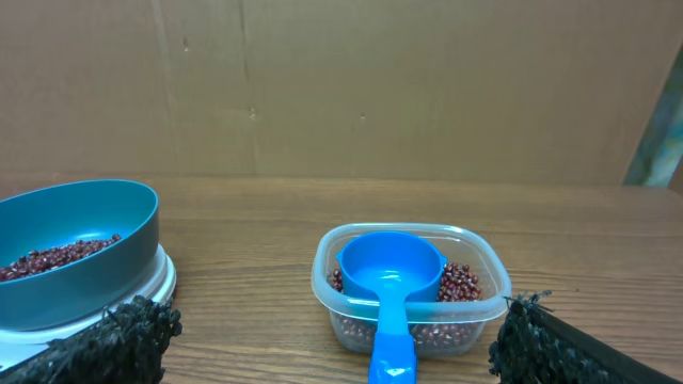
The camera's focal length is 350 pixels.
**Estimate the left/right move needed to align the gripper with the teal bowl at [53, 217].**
left: 301 millimeters

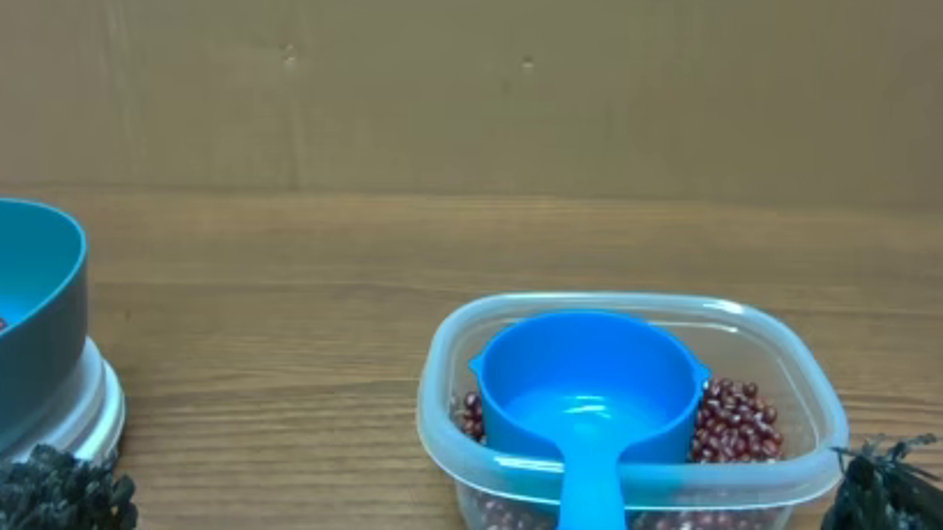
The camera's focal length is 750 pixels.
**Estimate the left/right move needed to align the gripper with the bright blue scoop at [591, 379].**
right: 51 millimeters

